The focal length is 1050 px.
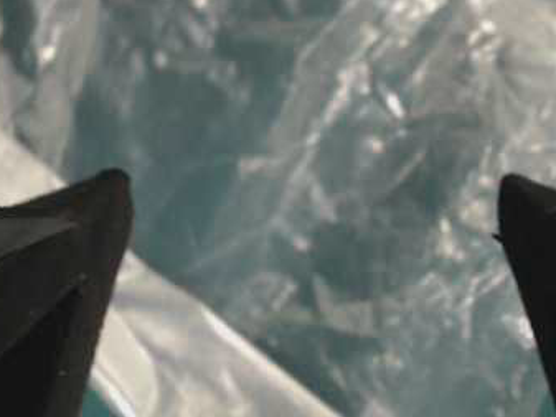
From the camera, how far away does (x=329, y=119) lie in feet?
0.968

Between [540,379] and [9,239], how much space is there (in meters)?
0.235

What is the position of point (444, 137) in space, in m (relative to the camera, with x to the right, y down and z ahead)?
(0.050, -0.021, 0.312)

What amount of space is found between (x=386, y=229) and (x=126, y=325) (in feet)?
0.265

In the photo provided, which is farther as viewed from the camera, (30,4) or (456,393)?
(456,393)

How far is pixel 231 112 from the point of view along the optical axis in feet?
0.925

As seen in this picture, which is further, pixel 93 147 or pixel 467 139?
pixel 467 139

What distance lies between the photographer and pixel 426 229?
0.306 m

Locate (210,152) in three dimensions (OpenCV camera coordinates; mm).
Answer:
(-18, -15, 278)

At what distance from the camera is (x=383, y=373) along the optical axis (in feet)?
0.959

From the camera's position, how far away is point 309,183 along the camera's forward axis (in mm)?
290

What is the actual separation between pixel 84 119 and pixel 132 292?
0.045 meters

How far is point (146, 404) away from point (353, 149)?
91 mm

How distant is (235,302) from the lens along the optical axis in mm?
276

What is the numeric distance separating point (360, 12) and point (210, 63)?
0.052 m

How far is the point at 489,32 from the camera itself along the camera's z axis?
1.067 feet

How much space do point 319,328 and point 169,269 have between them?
0.045 metres

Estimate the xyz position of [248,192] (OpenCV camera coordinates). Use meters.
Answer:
(-0.008, -0.004, 0.281)

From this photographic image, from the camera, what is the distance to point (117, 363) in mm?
261

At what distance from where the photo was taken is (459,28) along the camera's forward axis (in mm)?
320
